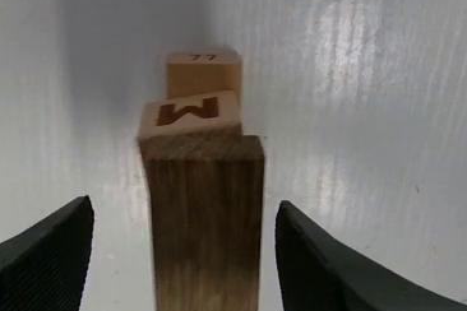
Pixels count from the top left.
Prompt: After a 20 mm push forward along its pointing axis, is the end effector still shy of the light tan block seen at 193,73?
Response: Yes

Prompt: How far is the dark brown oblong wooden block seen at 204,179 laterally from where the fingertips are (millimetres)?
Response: right by 7

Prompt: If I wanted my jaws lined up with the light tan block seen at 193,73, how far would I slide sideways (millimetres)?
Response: right by 3

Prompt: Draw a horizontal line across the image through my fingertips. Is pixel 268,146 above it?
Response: Yes

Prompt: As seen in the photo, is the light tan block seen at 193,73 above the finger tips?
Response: Yes

